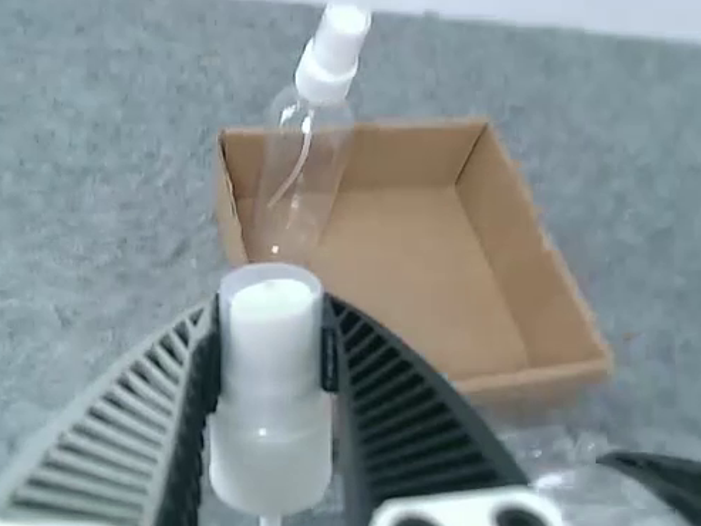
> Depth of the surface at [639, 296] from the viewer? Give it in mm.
484
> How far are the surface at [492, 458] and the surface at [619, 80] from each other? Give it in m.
0.596
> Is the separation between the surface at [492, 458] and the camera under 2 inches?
No
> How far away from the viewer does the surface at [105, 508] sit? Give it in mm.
79
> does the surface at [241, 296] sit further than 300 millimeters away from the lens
No
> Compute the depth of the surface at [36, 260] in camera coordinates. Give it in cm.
36.5
